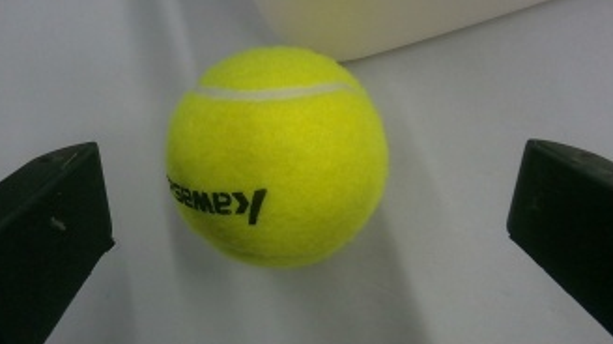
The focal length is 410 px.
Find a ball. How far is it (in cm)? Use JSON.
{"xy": [277, 156], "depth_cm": 9.8}
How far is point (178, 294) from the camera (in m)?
0.148
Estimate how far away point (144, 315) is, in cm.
14.6
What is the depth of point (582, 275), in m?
0.074
